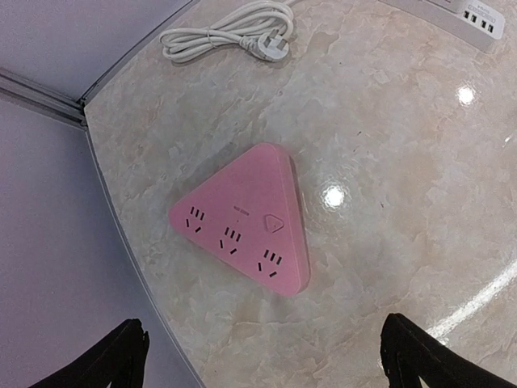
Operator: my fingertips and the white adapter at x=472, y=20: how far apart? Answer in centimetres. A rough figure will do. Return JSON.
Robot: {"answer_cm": 35}
